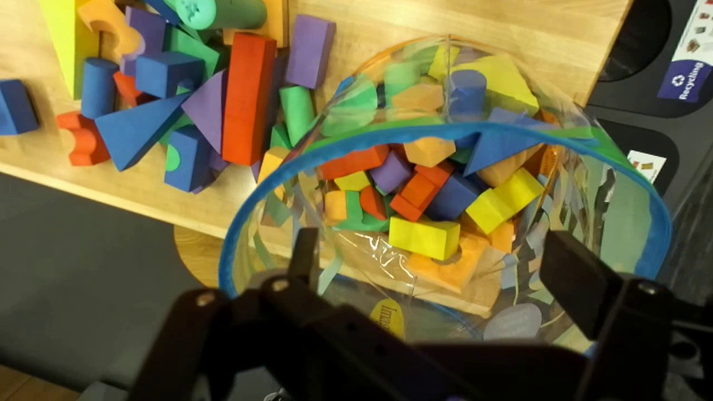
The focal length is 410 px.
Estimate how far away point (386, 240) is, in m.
0.525
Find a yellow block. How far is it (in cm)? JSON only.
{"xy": [424, 239], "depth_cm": 47.8}
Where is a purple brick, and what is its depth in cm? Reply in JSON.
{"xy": [311, 51], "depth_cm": 47.0}
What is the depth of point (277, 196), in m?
0.413
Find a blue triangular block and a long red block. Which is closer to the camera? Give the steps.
Blue triangular block: pixel (496, 151), depth ~ 40.9 cm
Long red block: pixel (249, 100), depth ~ 46.5 cm
Depths: 40.9 < 46.5
Closer to the camera: blue triangular block
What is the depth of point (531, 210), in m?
0.478
